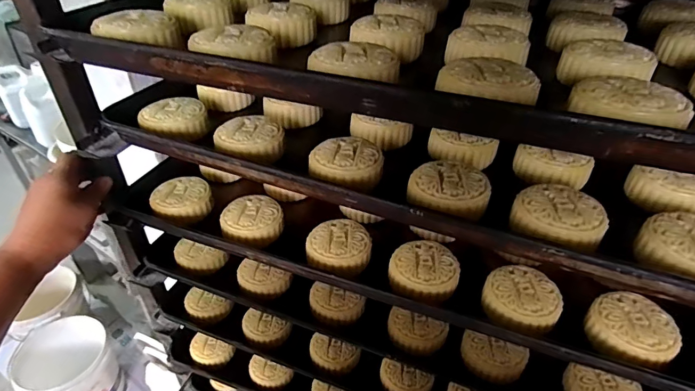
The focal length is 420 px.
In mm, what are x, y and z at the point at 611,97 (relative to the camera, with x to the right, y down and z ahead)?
(159, -59, 252)

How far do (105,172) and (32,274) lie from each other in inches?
5.71

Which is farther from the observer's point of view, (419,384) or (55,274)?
(55,274)

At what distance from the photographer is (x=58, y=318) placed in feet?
4.728

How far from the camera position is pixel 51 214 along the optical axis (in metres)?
0.383

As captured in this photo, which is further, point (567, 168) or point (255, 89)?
point (567, 168)

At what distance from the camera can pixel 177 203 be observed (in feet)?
1.526

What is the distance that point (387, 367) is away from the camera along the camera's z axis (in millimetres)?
522

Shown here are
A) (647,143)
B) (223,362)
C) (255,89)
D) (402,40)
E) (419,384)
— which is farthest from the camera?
(223,362)

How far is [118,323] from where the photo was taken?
5.526 feet

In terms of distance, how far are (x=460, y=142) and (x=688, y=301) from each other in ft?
0.686

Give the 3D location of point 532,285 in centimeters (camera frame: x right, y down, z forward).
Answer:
(16.8, 8.2, 38.0)

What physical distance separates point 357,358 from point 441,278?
21.9cm

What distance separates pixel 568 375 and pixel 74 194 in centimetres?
52.5

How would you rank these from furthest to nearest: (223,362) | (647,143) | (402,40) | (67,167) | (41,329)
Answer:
(41,329)
(223,362)
(67,167)
(402,40)
(647,143)

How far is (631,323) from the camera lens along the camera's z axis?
34.9 centimetres

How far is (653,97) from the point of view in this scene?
0.813 feet

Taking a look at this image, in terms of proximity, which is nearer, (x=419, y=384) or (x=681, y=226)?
(x=681, y=226)

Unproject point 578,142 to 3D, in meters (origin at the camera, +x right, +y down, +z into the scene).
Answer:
(0.133, -0.031, 0.241)

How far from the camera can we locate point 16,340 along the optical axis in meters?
1.334

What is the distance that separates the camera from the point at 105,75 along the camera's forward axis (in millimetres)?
683

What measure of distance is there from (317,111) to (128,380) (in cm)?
143.7

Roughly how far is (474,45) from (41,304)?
1621mm
